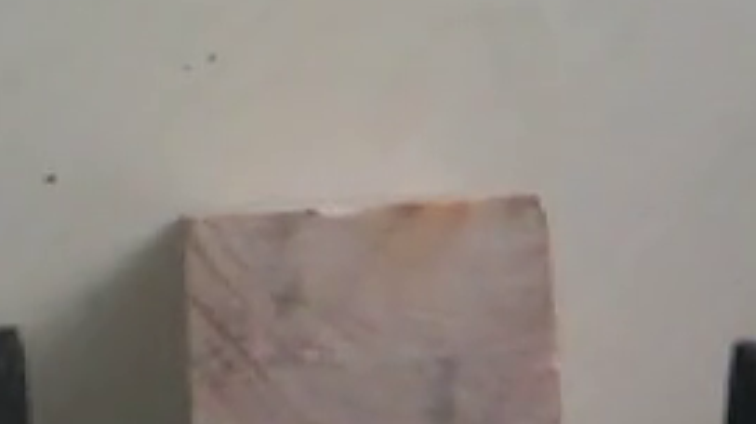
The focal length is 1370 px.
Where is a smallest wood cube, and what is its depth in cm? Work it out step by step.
Position in the image: (372, 350)
Endpoints: (193, 407), (555, 383)
Size in the image = √((555 − 193)² + (407 − 383)²) = 363 px
Real size ≈ 3.8 cm
Distance = focal length × real size ÷ size in the image = 1370 × 3.8 ÷ 363 = 14.3 cm
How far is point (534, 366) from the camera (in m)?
0.145
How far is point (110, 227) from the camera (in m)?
0.182
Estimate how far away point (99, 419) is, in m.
0.179
